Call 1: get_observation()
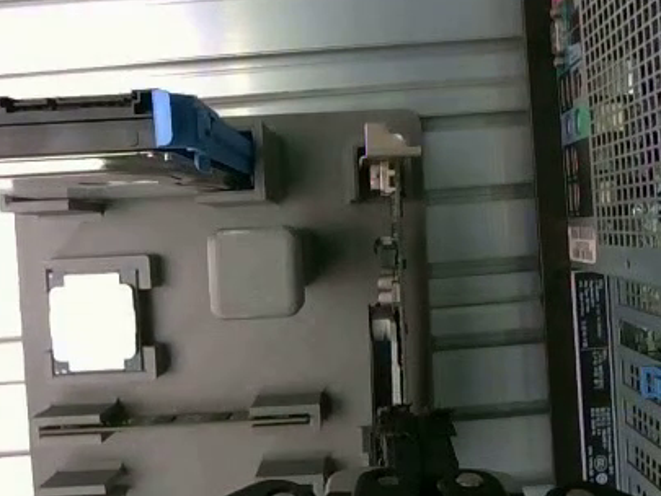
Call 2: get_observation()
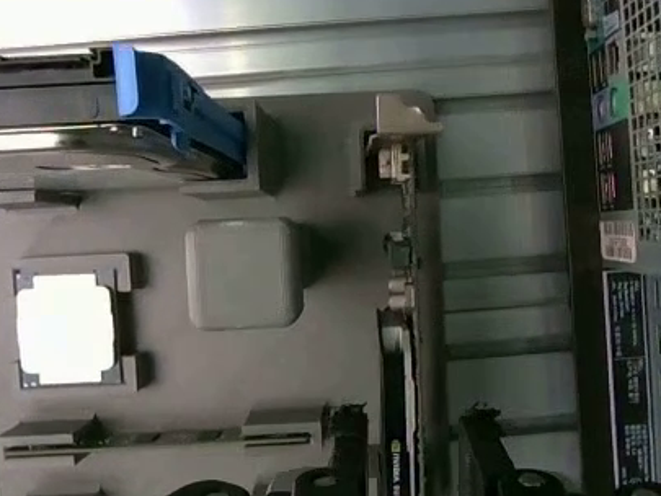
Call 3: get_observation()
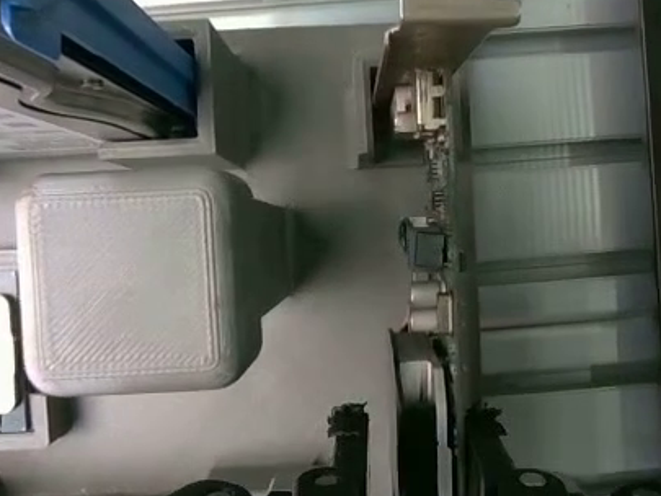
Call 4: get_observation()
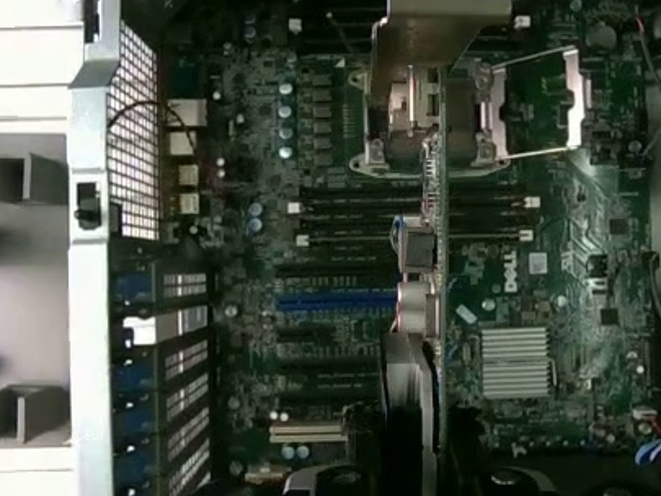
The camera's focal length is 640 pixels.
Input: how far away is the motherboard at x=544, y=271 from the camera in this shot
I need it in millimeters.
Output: 405
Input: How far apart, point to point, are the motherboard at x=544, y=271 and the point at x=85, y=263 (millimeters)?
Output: 273
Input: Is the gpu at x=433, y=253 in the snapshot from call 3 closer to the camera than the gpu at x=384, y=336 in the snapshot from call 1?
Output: Yes
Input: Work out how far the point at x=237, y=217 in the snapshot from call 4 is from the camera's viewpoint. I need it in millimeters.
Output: 420
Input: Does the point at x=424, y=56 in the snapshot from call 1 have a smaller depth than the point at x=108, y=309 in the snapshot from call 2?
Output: No
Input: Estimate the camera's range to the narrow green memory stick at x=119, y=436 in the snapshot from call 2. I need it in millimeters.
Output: 305
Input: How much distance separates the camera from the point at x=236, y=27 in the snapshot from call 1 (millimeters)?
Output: 351
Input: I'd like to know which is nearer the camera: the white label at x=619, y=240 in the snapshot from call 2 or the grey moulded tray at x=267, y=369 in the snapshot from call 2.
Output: white label
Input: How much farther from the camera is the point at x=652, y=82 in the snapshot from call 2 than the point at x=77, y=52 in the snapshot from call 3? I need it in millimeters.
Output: 108
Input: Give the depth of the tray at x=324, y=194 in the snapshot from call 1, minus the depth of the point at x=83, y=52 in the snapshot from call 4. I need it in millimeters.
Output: 52
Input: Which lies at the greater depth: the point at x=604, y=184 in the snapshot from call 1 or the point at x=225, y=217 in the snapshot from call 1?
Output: point at x=225, y=217 in the snapshot from call 1
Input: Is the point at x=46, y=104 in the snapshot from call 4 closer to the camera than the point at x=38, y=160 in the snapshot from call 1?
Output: No
